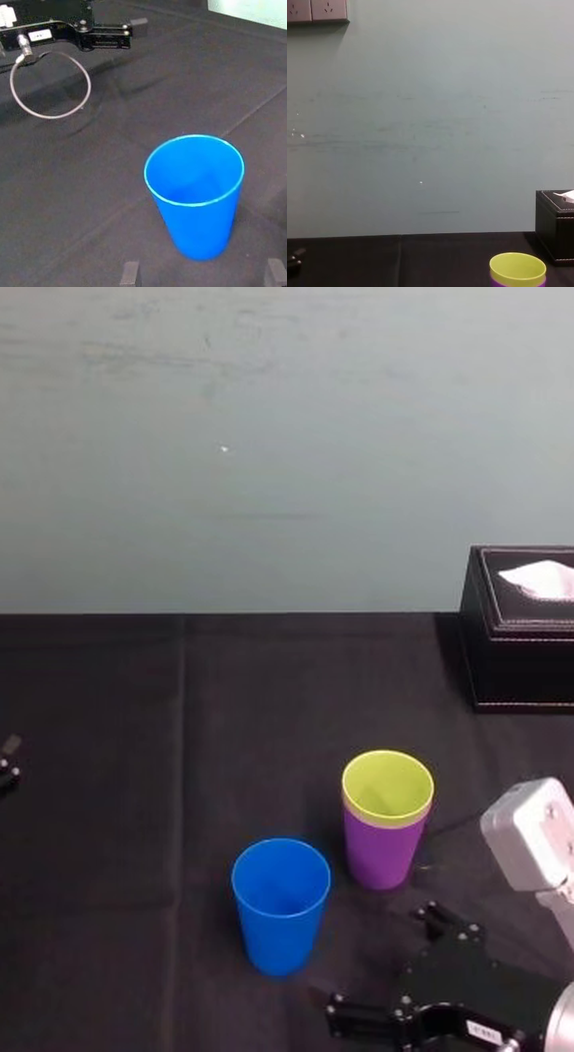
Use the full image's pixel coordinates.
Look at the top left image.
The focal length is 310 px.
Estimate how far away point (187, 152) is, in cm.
22.6
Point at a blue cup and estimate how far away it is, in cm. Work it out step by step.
Pixel: (194, 194)
Edges: (177, 248), (202, 135)
Apparent size = √((202 − 177)² + (248 − 135)²) = 116 px
Physical size ≈ 8.8 cm
Depth = focal length × physical size / apparent size = 310 × 8.8 / 116 = 23.5 cm
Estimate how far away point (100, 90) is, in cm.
44.2
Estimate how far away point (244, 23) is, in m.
0.562
